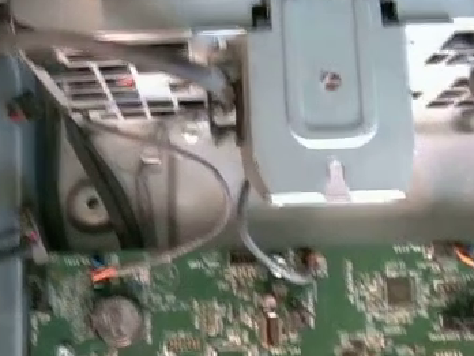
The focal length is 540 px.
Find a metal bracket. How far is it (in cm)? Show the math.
Position in the image: (330, 112)
Edge pixels: (245, 60), (406, 60)
Size in pixels = 406 - 245 = 161 px
True size ~ 4.8 cm
Distance from the camera = focal length * true size / size in pixels = 540 * 4.8 / 161 = 16.1 cm
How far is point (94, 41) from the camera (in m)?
0.14
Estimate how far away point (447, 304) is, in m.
0.23
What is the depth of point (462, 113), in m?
0.25
